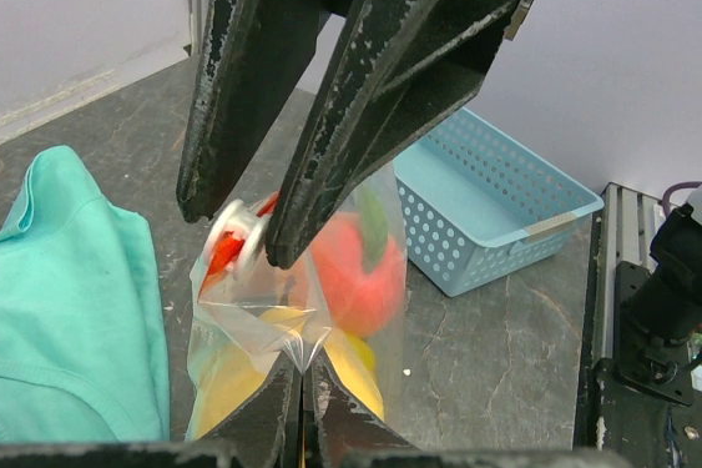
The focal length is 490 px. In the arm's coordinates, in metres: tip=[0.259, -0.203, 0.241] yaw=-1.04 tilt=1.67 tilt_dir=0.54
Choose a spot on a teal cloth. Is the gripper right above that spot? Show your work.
Teal cloth: pixel (35, 343)
Going straight down, the gripper lands at: (303, 352)
Gap right in the picture ≈ -0.192 m
Gap up in the picture ≈ 0.147 m
Picture right, in the arm's axes = (cos(yaw), sin(yaw)) = (cos(-1.04), sin(-1.04)) = (0.506, -0.862)
Picture up, in the arm's axes = (-sin(yaw), cos(yaw)) = (0.862, 0.506)
Move = gap right × picture right + gap up × picture up = -0.192 × (0.506, -0.862) + 0.147 × (0.862, 0.506) = (0.030, 0.240) m
Target = tip + move = (0.259, -0.203) + (0.030, 0.240) = (0.289, 0.037) m
Length of the move = √(0.030² + 0.240²) = 0.242 m
Lined up (within 0.02 m)? 0.242 ≥ 0.02, so no
